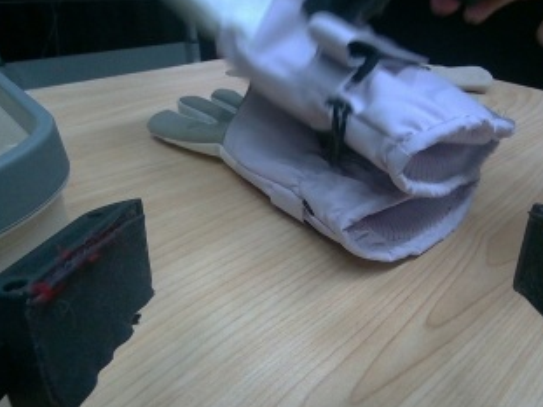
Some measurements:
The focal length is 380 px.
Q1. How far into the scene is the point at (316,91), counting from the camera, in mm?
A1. It's roughly 196 mm from the lens.

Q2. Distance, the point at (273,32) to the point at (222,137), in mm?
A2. About 90 mm apart.

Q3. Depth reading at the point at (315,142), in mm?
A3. Looks like 234 mm.

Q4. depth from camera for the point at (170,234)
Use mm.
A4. It's about 216 mm away.

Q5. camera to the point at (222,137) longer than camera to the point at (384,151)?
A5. Yes.

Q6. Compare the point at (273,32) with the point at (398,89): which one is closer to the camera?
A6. The point at (398,89), by the look of it.

